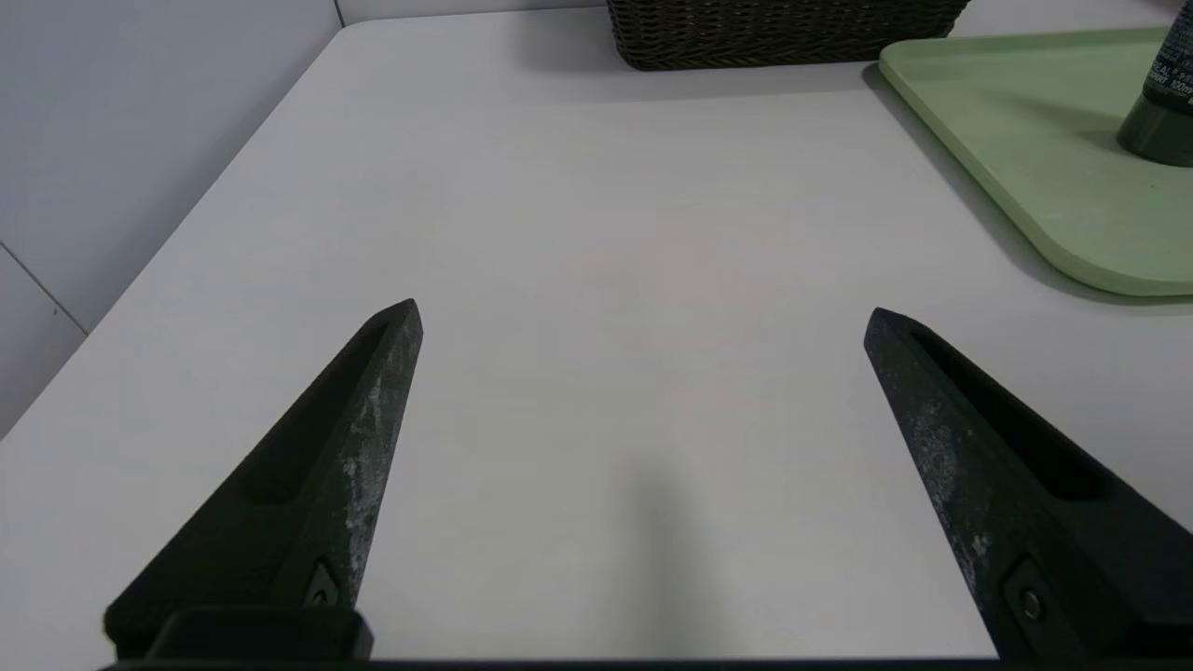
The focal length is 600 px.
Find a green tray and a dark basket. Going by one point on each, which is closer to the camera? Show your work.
Green tray: at (1021, 99), depth ≈ 37.5 cm
Dark basket: at (677, 34), depth ≈ 41.3 cm
Comparison: 37.5 < 41.3
Answer: green tray
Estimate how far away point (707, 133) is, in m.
0.367
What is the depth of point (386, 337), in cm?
10.7
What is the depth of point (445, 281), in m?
0.278
